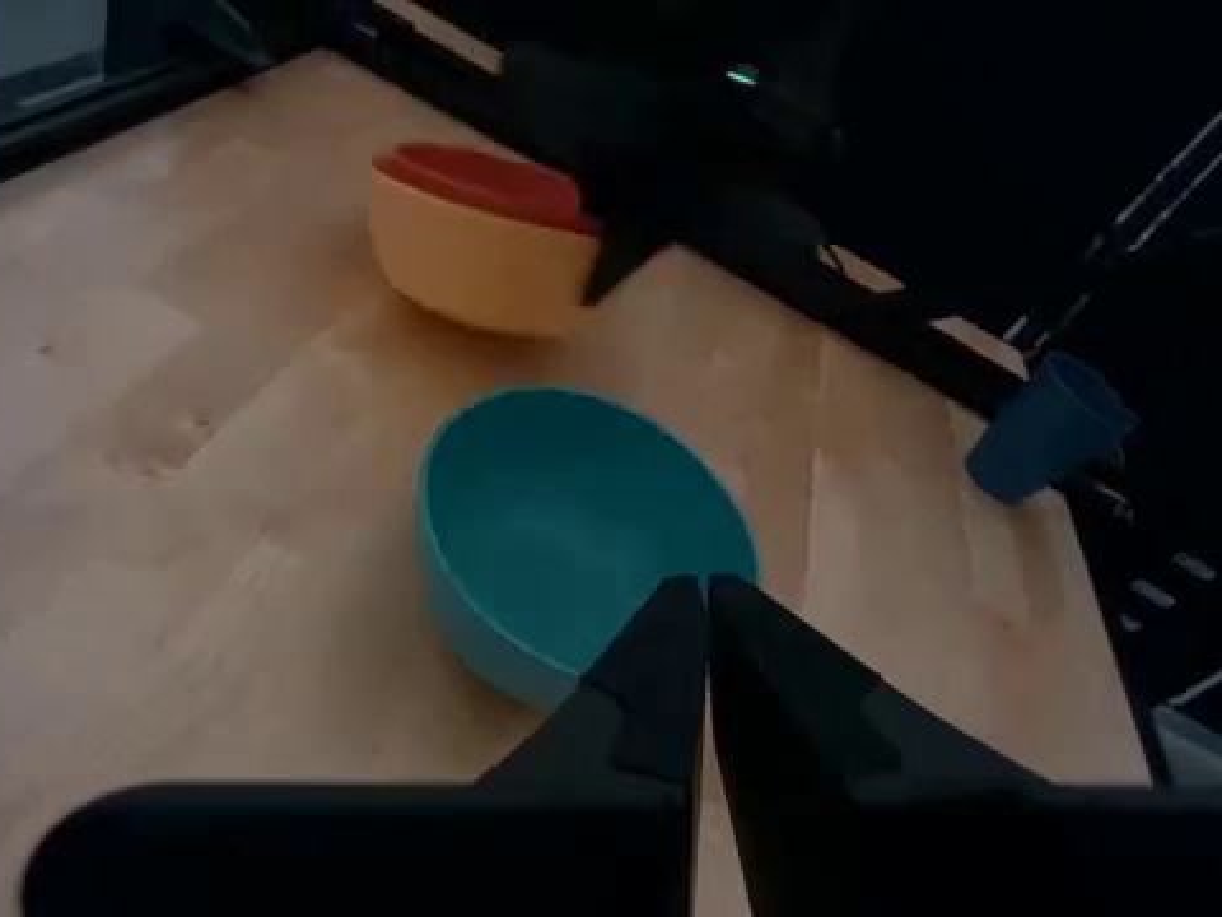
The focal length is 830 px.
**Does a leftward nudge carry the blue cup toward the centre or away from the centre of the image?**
Toward the centre.

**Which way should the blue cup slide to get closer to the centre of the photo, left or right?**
Left.

